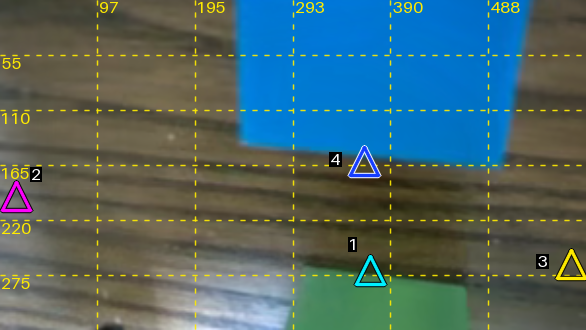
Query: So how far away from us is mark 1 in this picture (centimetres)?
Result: About 10.1 cm.
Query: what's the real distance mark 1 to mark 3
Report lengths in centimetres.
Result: Around 3.1 cm.
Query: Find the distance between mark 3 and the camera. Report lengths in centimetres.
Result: It's roughly 9.4 cm from the lens.
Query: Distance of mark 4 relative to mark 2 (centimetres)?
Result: Close to 5.7 cm.
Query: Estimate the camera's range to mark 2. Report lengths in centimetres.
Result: It's about 10.8 cm away.
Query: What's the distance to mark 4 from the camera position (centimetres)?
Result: I'd say 9.3 cm.
